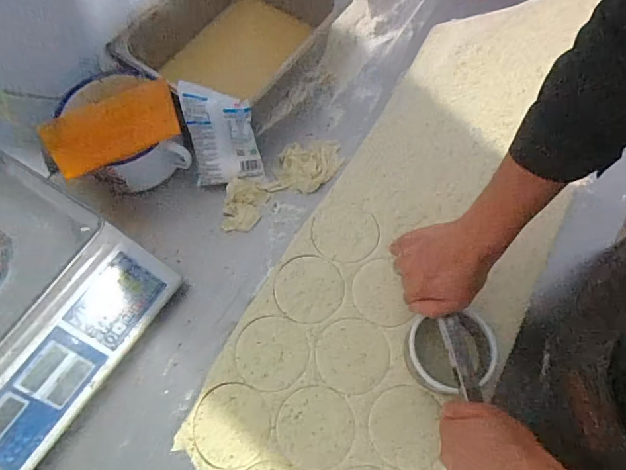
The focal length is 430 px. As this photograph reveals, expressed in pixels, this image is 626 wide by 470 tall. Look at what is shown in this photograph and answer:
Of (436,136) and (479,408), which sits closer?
(479,408)

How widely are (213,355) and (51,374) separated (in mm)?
196

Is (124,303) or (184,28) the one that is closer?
(124,303)

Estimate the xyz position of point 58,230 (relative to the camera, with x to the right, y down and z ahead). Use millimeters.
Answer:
(-324, -5, 549)

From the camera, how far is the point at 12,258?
1.765ft

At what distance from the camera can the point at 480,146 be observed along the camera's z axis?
0.71 meters

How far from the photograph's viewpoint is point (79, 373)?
1.788 ft

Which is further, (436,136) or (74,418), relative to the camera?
(436,136)

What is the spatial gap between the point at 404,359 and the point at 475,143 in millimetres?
375

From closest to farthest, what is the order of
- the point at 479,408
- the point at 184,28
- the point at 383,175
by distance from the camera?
the point at 479,408 → the point at 383,175 → the point at 184,28

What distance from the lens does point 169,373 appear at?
1.911 feet

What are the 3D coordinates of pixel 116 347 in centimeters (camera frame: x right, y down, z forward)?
(-25.8, 14.8, 56.6)

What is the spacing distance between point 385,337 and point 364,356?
39mm

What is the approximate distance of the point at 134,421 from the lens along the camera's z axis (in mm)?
567

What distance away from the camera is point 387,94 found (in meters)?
0.78

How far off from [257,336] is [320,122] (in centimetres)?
38.2

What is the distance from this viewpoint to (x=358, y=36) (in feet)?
2.72

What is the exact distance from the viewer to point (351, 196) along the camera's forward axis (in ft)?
2.25

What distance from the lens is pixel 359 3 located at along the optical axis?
0.85 meters

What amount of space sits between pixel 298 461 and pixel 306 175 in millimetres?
410

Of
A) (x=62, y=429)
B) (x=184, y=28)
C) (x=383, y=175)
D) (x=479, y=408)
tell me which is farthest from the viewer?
(x=184, y=28)

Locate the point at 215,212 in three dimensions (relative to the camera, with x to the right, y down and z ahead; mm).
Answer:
(-153, -36, 676)

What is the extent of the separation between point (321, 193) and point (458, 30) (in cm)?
44.5
